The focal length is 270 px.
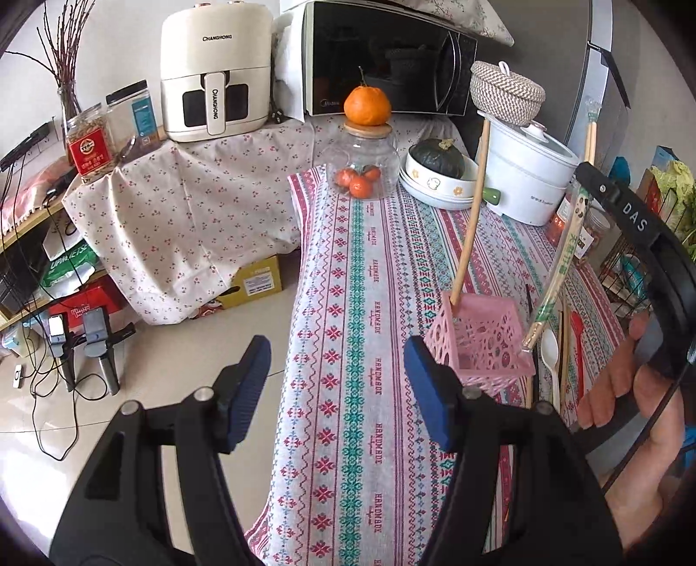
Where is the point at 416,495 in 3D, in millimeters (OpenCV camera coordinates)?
(72, 197, 169)

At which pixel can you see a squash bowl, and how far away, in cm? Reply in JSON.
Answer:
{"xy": [440, 172], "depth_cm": 40.7}

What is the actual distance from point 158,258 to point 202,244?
0.106m

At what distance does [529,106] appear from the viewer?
1.109 feet

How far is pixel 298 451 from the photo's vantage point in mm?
196

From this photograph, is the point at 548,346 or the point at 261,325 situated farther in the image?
the point at 261,325

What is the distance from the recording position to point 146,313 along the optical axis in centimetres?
54.6

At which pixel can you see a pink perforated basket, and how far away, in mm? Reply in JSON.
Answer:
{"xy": [481, 344], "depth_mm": 237}

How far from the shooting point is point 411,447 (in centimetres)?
20.3

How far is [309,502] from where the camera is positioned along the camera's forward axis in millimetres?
163

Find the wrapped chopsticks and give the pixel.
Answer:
(561, 261)

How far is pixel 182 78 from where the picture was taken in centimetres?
32.5

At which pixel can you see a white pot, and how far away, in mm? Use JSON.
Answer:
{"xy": [529, 174], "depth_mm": 365}

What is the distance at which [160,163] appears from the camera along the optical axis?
0.399 metres

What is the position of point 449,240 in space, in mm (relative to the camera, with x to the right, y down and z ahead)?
(179, -52, 397)

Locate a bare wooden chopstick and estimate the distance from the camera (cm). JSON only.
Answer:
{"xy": [472, 213], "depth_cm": 16.5}

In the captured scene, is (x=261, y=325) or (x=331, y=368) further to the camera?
(x=261, y=325)

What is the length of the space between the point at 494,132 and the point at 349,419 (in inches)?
20.41

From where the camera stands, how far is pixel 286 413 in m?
0.226

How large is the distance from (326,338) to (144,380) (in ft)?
1.789

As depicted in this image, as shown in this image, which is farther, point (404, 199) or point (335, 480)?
point (404, 199)

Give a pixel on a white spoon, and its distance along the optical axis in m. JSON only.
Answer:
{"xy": [550, 348], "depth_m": 0.258}

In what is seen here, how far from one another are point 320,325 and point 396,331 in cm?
8.5
